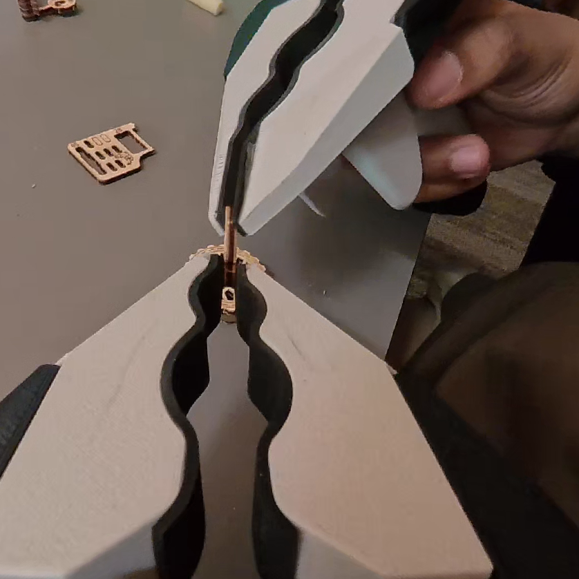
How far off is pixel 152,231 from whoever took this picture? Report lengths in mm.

about 234 mm

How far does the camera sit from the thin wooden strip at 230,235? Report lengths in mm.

about 145 mm

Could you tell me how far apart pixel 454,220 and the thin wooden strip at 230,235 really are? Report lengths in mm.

about 1439 mm

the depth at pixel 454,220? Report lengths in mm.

about 1508 mm

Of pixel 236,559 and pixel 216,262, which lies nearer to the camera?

pixel 216,262

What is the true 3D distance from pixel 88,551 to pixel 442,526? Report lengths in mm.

about 44 mm

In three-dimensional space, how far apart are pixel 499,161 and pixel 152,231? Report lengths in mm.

about 156 mm

